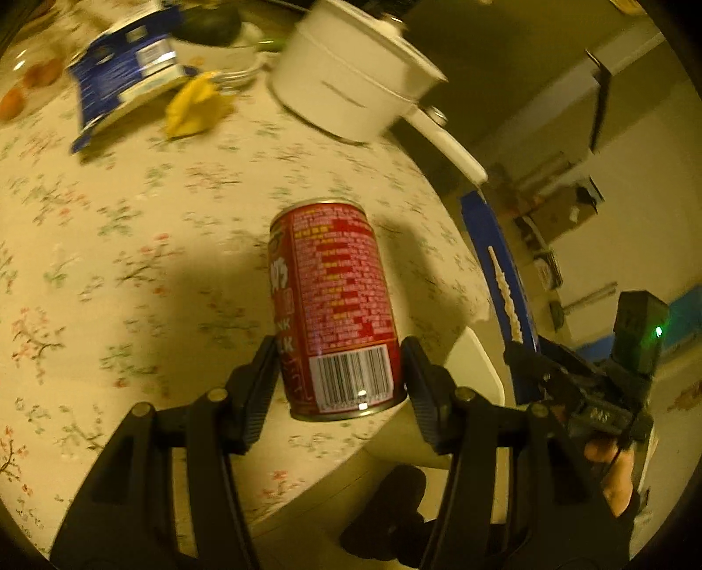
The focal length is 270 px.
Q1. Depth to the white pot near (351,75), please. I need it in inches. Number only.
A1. 10.3

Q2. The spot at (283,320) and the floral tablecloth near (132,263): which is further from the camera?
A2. floral tablecloth near (132,263)

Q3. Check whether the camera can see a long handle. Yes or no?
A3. yes

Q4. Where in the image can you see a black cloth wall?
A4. no black cloth wall in view

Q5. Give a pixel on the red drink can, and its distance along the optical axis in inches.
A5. (336,307), 3.7 inches

